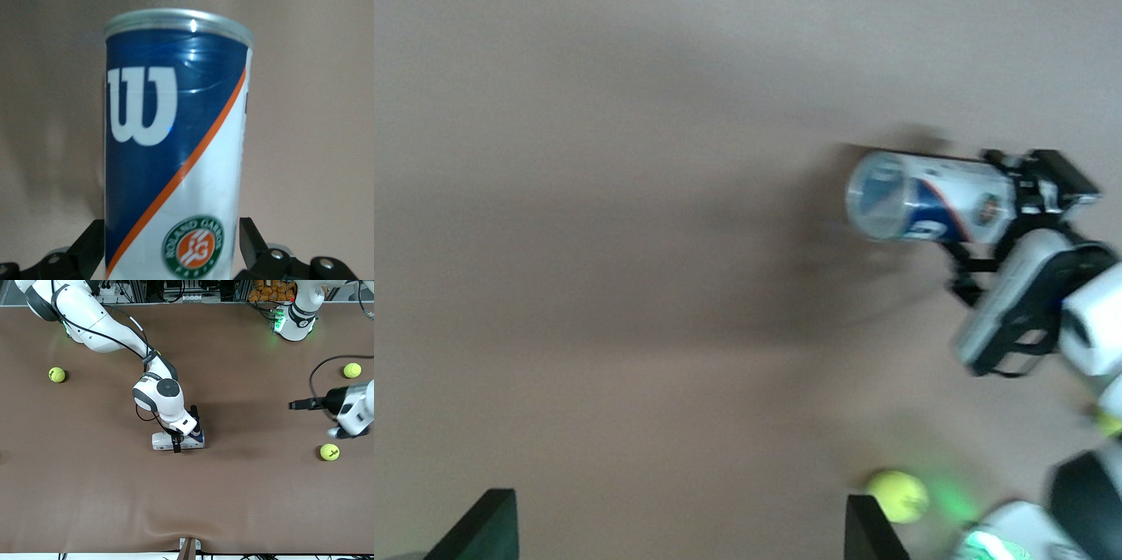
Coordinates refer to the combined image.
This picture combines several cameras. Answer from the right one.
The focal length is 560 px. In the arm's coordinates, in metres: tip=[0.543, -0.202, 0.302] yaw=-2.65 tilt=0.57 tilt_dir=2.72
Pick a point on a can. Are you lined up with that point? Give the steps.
Can: at (915, 200)
Spot straight below the gripper: (549, 206)
Gap right in the picture ≈ 0.255 m
Gap up in the picture ≈ -0.003 m
Picture right, in the arm's axes = (cos(yaw), sin(yaw)) = (cos(-2.65), sin(-2.65)) = (-0.882, -0.472)
Picture up, in the arm's axes = (-sin(yaw), cos(yaw)) = (0.472, -0.882)
Move = gap right × picture right + gap up × picture up = 0.255 × (-0.882, -0.472) + (-0.003) × (0.472, -0.882) = (-0.226, -0.118) m
Goal = tip + move = (0.543, -0.202) + (-0.226, -0.118) = (0.317, -0.320) m
Distance to move = √((-0.226)² + (-0.118)²) = 0.255 m
Lined up (within 0.02 m)? 0.255 ≥ 0.02, so no
